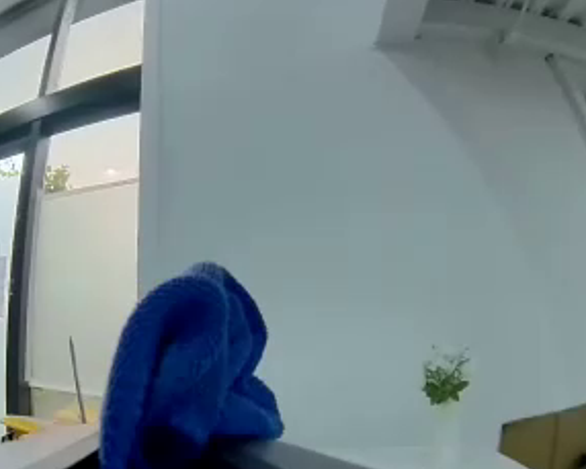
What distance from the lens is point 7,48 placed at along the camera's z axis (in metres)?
1.918

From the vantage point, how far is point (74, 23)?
1957 millimetres

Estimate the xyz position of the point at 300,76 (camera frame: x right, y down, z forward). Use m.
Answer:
(0.068, -0.706, 1.409)

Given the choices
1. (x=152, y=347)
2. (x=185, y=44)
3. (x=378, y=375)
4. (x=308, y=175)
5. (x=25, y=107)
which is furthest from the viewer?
(x=25, y=107)

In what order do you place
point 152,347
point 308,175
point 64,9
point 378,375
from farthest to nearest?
point 64,9 > point 308,175 > point 378,375 > point 152,347

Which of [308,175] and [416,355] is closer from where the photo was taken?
[416,355]

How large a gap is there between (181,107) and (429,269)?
4.014 feet

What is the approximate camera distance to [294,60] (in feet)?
4.702

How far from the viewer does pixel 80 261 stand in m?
1.435

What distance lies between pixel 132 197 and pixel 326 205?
1.053m

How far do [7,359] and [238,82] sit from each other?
1.981 meters

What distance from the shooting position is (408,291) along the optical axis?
3.880 ft

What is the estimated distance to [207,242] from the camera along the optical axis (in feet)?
3.858

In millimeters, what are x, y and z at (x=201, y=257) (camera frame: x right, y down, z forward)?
(-341, 84, 1159)

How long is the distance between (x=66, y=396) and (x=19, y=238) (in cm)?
104.0

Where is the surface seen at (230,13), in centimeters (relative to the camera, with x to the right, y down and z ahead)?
(-23.7, -120.0, 152.5)

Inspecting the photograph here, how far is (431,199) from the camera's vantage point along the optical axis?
128.9cm

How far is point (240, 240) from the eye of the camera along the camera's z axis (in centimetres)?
118.7

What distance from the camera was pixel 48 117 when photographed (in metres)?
1.614

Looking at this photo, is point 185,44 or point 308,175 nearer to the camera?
point 308,175

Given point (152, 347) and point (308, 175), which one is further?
point (308, 175)

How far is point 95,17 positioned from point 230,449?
3079 millimetres

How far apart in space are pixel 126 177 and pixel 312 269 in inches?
47.01
